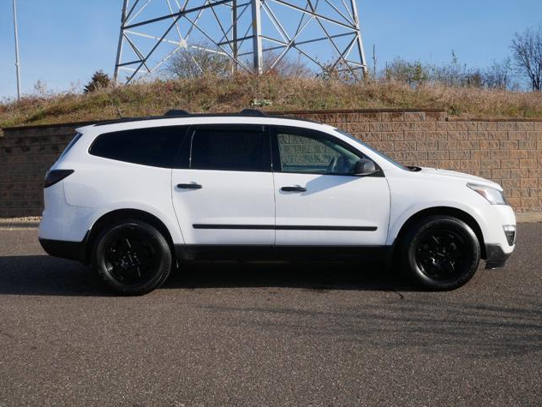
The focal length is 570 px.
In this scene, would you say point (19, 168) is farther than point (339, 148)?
Yes

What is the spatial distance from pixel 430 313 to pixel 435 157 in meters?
7.68

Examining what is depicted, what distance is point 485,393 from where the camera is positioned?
145 inches

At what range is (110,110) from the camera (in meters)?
14.6

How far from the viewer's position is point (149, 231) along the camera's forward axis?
606 centimetres

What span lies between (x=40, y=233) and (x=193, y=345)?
2.68 meters

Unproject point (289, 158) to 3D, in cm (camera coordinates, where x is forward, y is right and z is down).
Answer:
(627, 21, -49)

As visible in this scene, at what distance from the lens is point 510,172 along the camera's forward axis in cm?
1264

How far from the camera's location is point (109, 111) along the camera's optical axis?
1450 centimetres

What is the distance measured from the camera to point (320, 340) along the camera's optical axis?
468cm

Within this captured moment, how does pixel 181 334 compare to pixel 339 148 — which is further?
pixel 339 148

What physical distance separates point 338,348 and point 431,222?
2.17 m

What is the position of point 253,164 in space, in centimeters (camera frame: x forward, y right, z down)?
(622, -19, -43)

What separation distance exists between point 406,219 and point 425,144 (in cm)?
682

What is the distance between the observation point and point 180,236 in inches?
242

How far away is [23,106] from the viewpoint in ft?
58.4

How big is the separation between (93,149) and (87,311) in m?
1.81

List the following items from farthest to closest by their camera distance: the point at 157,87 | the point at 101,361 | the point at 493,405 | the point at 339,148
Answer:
the point at 157,87 → the point at 339,148 → the point at 101,361 → the point at 493,405

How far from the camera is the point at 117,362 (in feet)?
14.0

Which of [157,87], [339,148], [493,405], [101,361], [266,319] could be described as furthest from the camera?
[157,87]

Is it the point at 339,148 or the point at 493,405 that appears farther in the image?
the point at 339,148

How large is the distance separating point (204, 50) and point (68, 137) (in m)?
7.58

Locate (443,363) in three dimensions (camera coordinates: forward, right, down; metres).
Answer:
(4.17, 1.26, 1.17)
